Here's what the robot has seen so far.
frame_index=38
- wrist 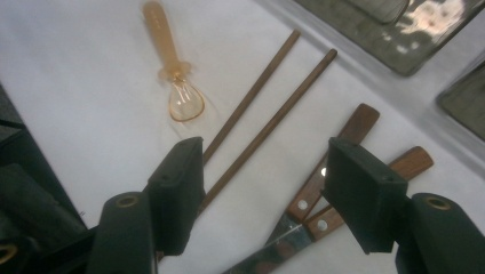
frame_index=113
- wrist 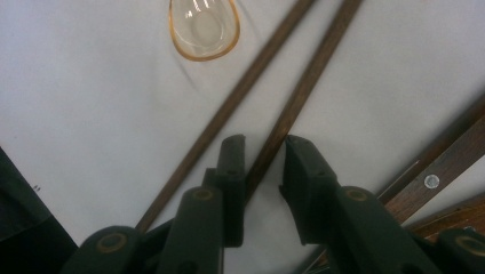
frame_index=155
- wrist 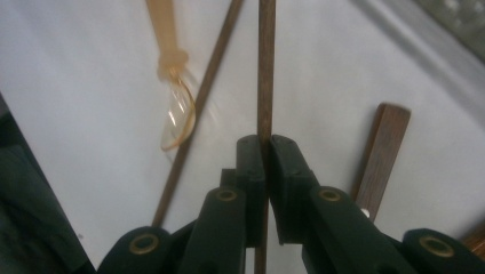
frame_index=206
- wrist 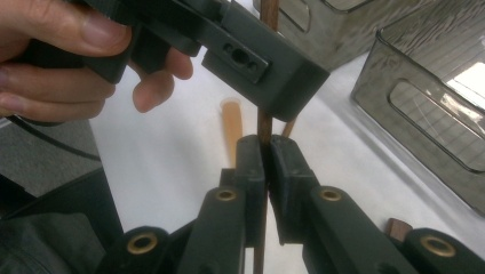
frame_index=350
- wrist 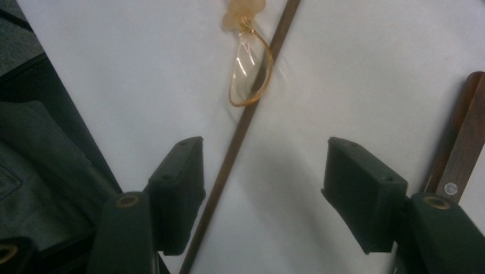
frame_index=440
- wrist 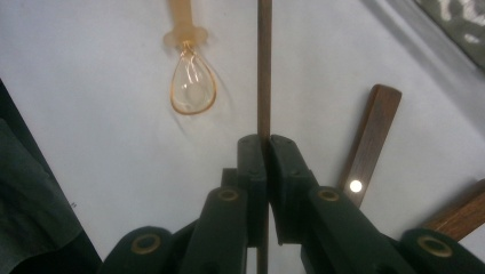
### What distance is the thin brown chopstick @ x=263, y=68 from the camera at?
89 mm

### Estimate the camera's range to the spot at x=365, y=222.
57 mm

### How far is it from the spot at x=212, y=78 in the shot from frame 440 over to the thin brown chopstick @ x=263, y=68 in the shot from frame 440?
72 mm

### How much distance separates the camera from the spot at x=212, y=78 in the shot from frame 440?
155 mm

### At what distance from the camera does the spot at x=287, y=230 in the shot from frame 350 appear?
129 mm

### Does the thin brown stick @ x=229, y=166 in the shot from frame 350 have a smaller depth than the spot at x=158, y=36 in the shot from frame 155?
yes

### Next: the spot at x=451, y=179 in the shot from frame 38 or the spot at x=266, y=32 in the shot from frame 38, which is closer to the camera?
the spot at x=451, y=179 in the shot from frame 38

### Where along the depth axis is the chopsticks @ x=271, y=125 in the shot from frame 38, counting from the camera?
185 mm

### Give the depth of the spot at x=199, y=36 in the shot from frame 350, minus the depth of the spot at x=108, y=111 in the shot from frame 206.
-124 mm

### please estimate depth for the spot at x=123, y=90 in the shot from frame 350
142 mm

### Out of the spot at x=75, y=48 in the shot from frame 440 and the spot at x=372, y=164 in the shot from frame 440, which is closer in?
the spot at x=372, y=164 in the shot from frame 440

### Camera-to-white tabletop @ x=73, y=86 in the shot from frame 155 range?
165 mm

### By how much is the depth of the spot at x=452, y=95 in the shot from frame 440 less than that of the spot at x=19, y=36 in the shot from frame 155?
26 mm

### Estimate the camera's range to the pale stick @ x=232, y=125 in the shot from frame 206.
245 mm

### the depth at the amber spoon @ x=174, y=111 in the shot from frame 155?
155 mm

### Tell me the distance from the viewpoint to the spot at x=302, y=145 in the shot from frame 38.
182 mm

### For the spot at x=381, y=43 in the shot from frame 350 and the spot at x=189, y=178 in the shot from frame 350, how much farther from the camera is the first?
54 mm

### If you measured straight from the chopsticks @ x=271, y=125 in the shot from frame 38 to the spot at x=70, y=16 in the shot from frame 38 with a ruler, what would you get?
219 mm

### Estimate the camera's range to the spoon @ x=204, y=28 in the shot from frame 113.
106 mm

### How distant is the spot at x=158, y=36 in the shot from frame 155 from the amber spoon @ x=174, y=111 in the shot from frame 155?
53 mm

